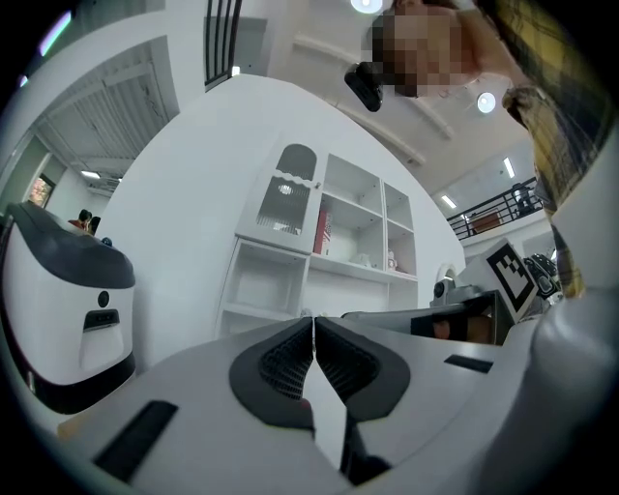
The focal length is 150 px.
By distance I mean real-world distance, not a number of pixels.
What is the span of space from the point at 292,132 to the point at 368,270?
47.95 inches

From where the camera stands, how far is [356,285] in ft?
2.882

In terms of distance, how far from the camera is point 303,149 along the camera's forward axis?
702 mm

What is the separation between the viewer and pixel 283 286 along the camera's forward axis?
73.0cm

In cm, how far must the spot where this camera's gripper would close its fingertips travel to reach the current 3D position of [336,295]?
75.9

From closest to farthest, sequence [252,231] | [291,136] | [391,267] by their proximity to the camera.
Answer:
1. [252,231]
2. [291,136]
3. [391,267]

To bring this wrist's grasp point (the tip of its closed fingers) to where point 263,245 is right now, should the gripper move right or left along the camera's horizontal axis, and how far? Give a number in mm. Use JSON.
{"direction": "left", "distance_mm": 180}

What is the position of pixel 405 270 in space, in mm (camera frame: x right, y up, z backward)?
(608, -151, -833)

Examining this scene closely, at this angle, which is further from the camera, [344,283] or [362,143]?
[362,143]

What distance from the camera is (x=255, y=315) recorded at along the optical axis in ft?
1.481

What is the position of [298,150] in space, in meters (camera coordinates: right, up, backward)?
(-0.065, 0.512, -0.690)

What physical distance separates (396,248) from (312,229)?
69.1cm

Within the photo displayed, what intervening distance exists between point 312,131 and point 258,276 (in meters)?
1.305

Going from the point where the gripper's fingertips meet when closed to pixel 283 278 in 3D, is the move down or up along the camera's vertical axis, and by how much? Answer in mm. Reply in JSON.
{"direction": "down", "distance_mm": 114}

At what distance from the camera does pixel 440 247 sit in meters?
1.375

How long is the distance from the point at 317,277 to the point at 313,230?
33.1 cm

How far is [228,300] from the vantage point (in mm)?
471

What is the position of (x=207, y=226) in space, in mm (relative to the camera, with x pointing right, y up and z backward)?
(-546, 106, -678)

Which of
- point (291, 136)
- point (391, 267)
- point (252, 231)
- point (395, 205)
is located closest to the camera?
point (252, 231)

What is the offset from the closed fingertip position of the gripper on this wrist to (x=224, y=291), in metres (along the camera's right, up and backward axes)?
(-0.293, -0.096, -0.324)

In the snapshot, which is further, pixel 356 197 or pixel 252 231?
pixel 356 197

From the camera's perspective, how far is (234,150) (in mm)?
838

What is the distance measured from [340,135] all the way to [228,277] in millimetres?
1577

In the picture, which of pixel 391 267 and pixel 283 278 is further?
pixel 391 267

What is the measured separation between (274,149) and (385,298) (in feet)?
3.756

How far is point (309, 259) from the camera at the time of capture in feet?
1.850

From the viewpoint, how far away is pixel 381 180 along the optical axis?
0.872 metres
